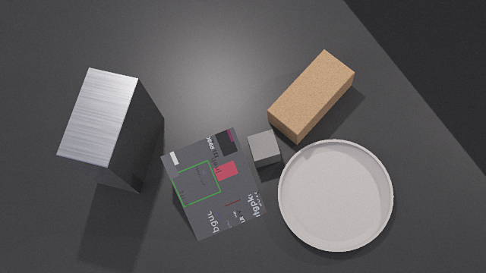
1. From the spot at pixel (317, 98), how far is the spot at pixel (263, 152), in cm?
Roughly 9cm.
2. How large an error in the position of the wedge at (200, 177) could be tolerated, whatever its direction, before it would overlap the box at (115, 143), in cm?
Roughly 3cm.
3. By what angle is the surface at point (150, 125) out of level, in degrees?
Roughly 90°.
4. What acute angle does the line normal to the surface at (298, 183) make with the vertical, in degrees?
Roughly 0°.
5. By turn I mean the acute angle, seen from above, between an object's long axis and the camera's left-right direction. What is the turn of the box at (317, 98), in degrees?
Roughly 48°.
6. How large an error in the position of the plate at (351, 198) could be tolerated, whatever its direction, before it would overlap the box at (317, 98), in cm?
Roughly 1cm.
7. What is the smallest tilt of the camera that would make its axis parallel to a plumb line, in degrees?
Roughly 18°.
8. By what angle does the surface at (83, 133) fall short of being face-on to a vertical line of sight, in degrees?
Roughly 0°.
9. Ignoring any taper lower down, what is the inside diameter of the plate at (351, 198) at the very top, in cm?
Roughly 13cm.
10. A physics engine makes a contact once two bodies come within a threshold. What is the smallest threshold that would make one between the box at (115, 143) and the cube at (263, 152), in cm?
Roughly 11cm.
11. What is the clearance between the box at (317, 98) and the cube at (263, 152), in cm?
Roughly 1cm.
